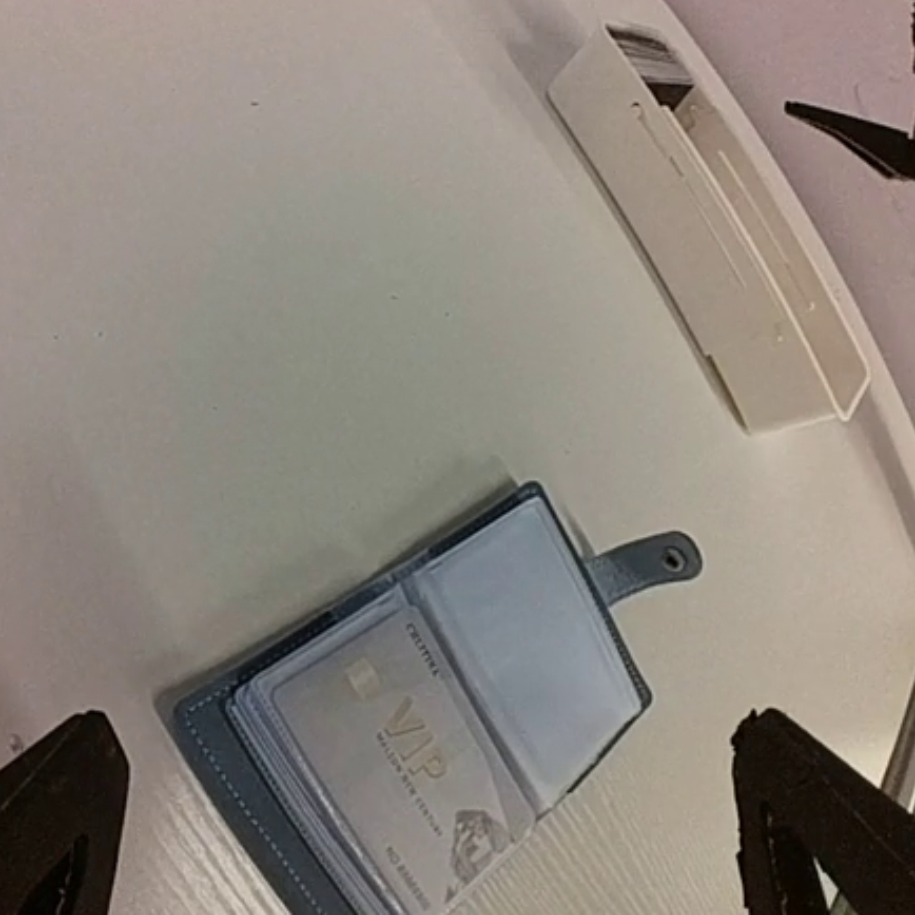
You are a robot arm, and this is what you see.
Fingertips to the tray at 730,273, what's the distance?
1) 210 mm
2) 77 mm
3) 127 mm
4) 347 mm
4) 347 mm
Lateral shift needed to align the end effector with the card holder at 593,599?
1) left by 61 mm
2) right by 61 mm
2) right by 61 mm
How much left-right adjustment before the fingers are lined up with the silver VIP card? No need to be exact.
left by 9 mm
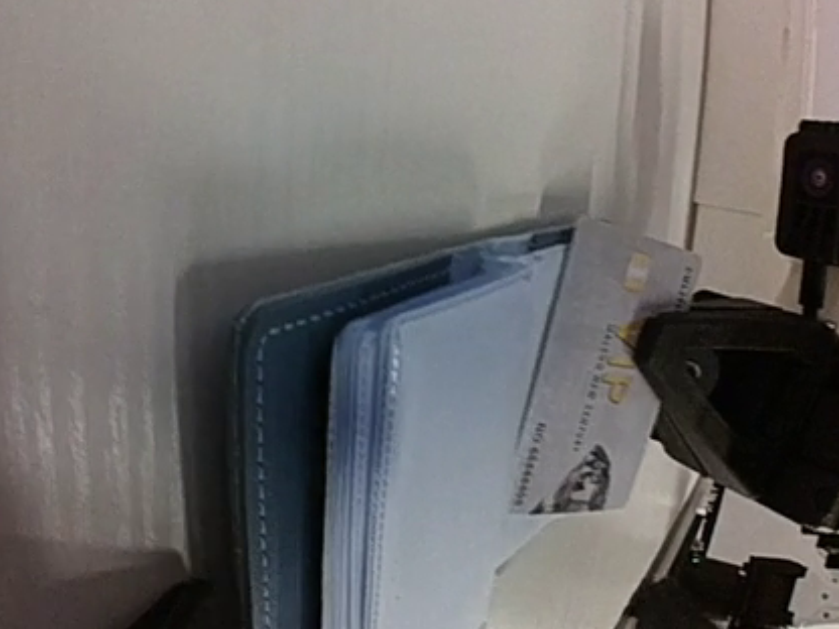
Fingertips to the pale pocket pages, what's the distance?
1) 29 mm
2) 83 mm
3) 41 mm
4) 59 mm
1) 29 mm
Lateral shift needed to align the end effector with the credit card?
1) left by 51 mm
2) right by 51 mm
2) right by 51 mm
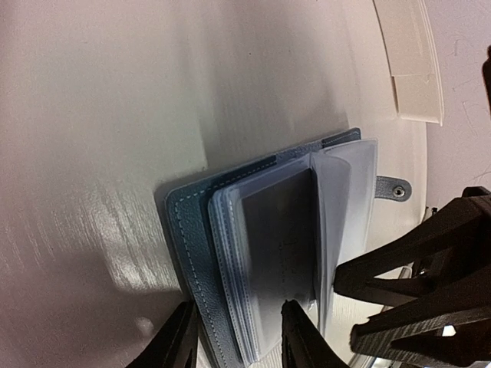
Fingertips to the dark rectangle at 281,238, what's the distance?
1) 22 mm
2) 43 mm
2) 43 mm
